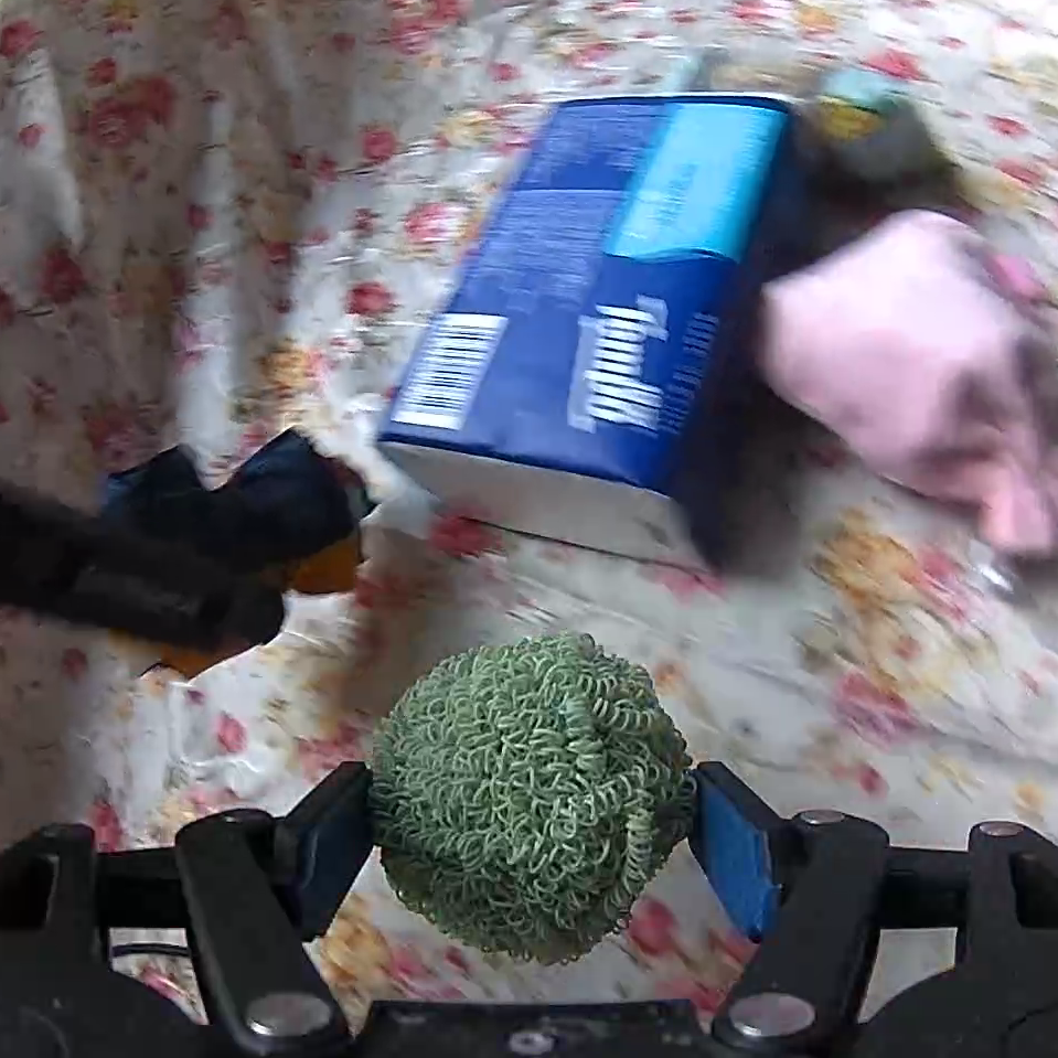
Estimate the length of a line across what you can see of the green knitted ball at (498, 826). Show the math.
Actual size ≈ 5.1 cm
Opposite edges: (429, 923), (621, 657)
Size in pixels = √((621 - 429)² + (923 - 657)²) = 328 px
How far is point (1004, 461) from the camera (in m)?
0.187
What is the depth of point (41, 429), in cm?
29.7
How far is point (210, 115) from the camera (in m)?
0.326
